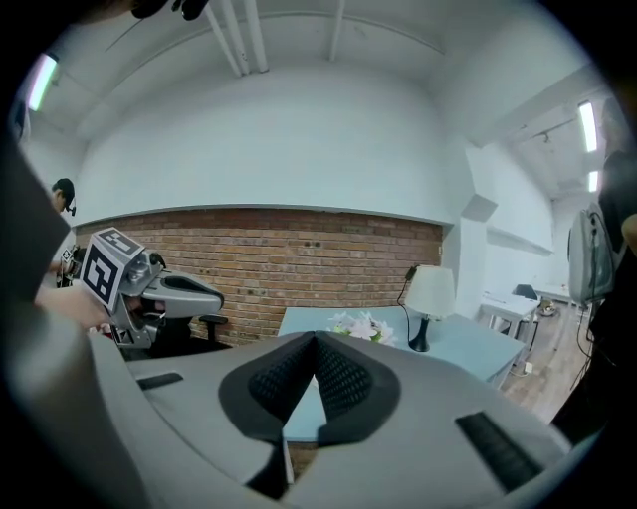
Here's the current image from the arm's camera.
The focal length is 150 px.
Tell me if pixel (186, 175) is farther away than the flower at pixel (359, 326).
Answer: yes
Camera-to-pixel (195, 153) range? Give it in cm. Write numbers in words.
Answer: seventy-seven centimetres
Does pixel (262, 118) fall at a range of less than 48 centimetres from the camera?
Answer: no
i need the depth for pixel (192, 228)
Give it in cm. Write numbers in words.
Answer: ninety-two centimetres
